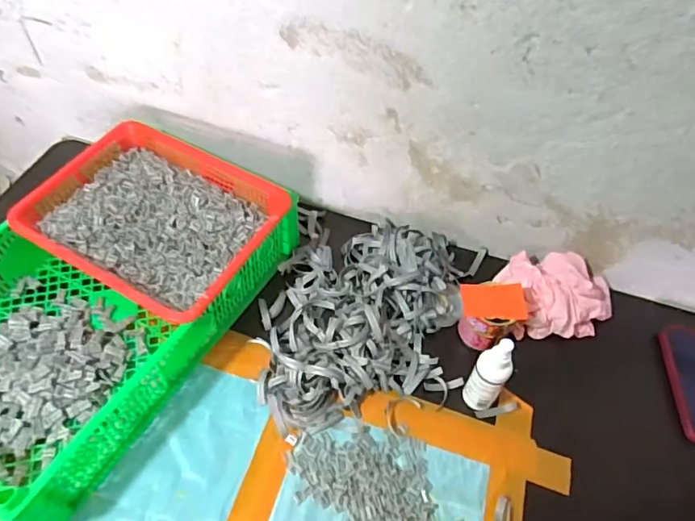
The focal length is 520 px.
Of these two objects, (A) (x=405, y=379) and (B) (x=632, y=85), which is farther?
(A) (x=405, y=379)

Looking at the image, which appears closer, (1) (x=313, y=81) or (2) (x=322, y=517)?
(2) (x=322, y=517)

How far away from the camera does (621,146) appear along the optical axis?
59.1 centimetres

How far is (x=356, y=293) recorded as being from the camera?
712 mm

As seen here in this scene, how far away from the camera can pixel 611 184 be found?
0.636 metres

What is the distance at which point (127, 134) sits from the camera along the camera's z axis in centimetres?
75.8

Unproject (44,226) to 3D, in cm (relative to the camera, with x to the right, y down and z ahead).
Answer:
(-39.3, -4.5, 67.0)

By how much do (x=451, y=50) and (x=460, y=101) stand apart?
0.064 meters

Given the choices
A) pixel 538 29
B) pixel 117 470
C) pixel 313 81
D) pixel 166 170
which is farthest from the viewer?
pixel 166 170

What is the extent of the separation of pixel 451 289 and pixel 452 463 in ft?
0.757

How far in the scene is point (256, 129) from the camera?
74.6cm

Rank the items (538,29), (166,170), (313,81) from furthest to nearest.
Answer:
(166,170) → (313,81) → (538,29)

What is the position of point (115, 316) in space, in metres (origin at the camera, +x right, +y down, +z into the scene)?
(-0.302, 0.073, 0.673)

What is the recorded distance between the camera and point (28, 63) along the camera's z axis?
787 millimetres

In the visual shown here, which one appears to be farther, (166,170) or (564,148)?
(166,170)

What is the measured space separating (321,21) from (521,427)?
53.7 cm

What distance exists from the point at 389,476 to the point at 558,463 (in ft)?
0.672

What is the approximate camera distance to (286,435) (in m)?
0.602

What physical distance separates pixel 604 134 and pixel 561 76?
0.090 meters

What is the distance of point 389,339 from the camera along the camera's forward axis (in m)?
0.659

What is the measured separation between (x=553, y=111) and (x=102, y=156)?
23.97 inches

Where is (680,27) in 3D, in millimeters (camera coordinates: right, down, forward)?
(312, -218, 485)

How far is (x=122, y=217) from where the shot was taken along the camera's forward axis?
701mm
